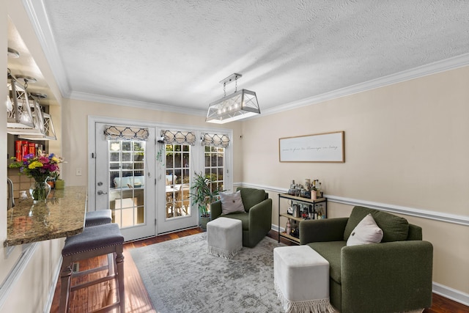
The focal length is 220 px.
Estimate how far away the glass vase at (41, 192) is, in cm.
184.1
